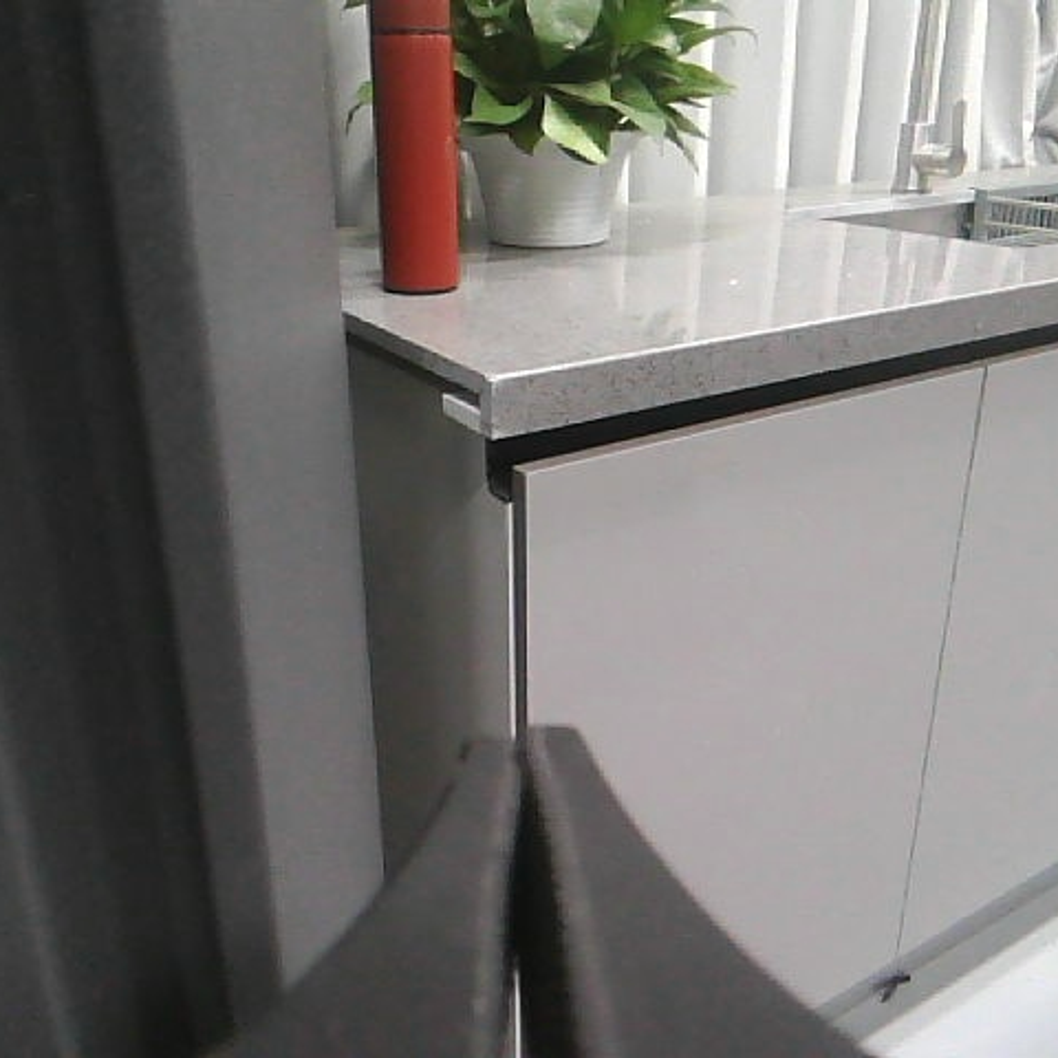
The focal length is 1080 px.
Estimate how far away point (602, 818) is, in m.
0.092
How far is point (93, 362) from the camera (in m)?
0.172
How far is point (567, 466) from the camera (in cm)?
77.9
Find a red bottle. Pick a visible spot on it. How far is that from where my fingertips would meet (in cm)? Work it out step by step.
Where the fingertips would meet: at (530, 799), depth ≈ 11.7 cm
Red bottle: at (413, 144), depth ≈ 95.7 cm
Ahead = object depth − fingertip depth = 95.7 − 11.7 = 84.0 cm
Right of the fingertips ≈ -9.9 cm
Down from the fingertips ≈ -35.1 cm
Total distance = √(ahead² + right² + down²) = √(84.0² + (-9.9)² + (-35.1)²) = 91.6 cm
